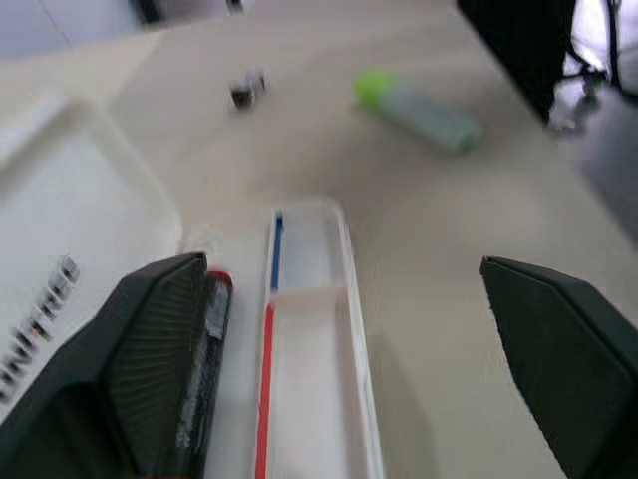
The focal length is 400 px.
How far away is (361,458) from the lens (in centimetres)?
12.7

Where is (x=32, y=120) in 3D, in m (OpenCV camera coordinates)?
(-0.091, -0.039, 0.123)

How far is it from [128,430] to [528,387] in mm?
76

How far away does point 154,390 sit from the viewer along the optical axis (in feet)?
0.223

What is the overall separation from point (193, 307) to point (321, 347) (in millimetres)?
83

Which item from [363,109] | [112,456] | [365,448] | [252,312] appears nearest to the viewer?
[112,456]

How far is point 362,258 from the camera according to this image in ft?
0.644

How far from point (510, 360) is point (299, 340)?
0.096m

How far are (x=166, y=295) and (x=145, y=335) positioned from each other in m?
0.011

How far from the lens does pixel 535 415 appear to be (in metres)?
0.078

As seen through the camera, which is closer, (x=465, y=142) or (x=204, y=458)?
(x=204, y=458)

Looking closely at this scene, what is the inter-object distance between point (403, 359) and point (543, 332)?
8.5 centimetres

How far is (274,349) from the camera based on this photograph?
0.168m

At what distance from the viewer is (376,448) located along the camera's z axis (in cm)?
12.9

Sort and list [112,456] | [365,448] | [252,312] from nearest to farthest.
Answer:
[112,456] → [365,448] → [252,312]

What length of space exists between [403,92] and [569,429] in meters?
0.251

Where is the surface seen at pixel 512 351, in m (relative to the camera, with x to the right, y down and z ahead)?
(0.044, 0.025, 0.087)

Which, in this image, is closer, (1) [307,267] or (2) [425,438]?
(2) [425,438]

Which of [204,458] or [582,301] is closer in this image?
[582,301]

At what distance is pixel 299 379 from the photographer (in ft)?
0.511

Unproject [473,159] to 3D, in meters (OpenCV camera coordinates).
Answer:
(0.095, -0.051, 0.241)

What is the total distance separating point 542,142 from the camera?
241 millimetres

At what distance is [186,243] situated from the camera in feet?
0.712
